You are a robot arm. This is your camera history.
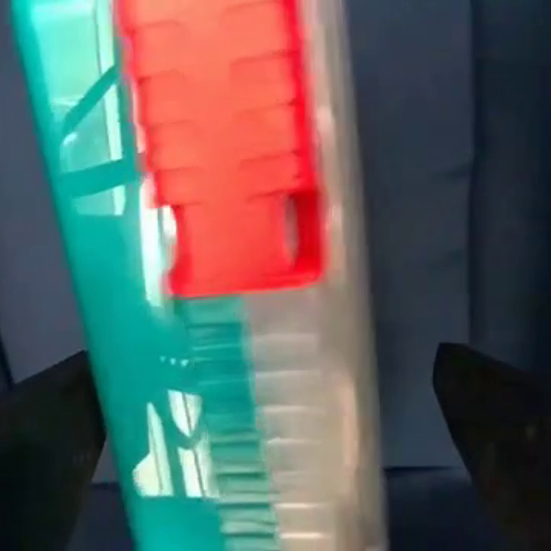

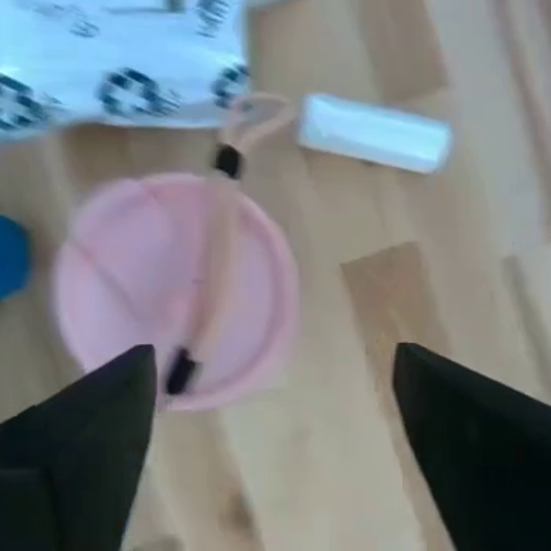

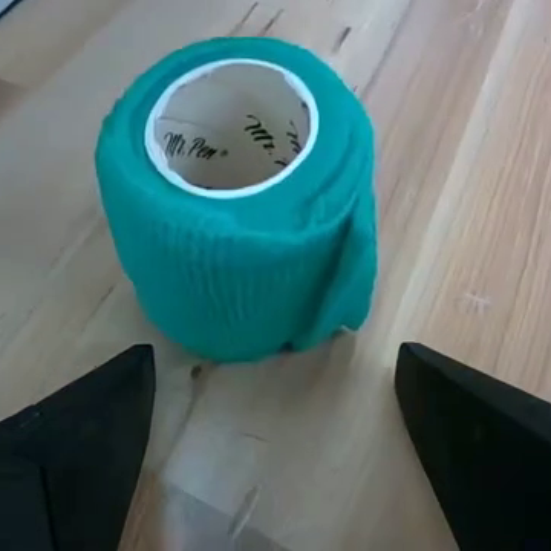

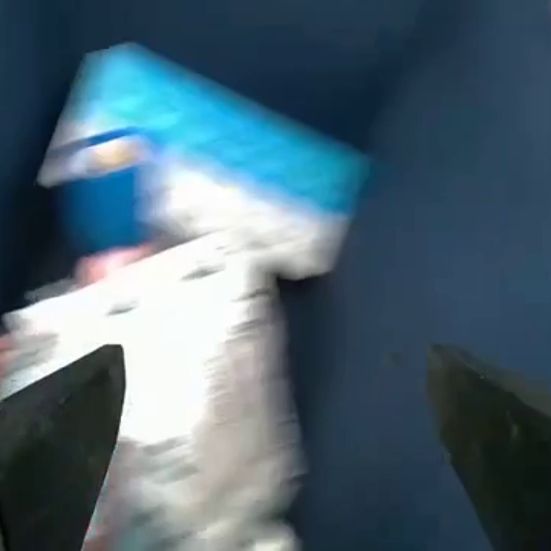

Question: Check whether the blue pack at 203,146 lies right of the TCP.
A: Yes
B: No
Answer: B: No

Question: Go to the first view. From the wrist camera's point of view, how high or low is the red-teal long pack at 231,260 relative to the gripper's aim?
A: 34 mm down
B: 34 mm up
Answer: B: 34 mm up

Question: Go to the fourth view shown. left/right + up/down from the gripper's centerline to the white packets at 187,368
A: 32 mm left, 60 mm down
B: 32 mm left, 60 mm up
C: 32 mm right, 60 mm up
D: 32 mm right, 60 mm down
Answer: A: 32 mm left, 60 mm down

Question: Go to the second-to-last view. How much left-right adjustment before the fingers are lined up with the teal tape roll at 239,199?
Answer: 9 mm left

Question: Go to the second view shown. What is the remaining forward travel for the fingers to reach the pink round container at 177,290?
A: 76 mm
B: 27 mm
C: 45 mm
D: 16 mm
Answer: A: 76 mm

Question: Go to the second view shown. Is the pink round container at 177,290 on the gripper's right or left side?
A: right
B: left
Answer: B: left

